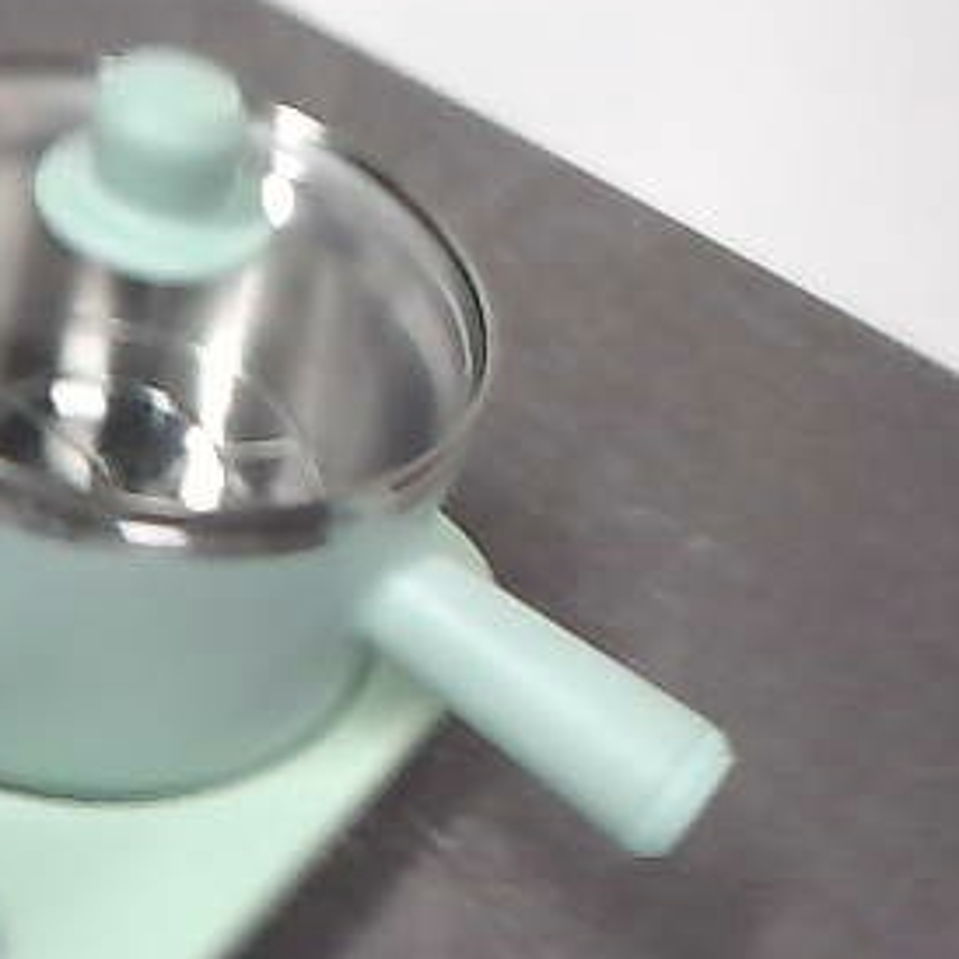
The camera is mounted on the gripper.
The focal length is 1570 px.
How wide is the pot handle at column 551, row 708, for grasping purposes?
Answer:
Approximately 1.1 inches.
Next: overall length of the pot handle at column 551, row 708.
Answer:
Around 3.2 inches, longest side.
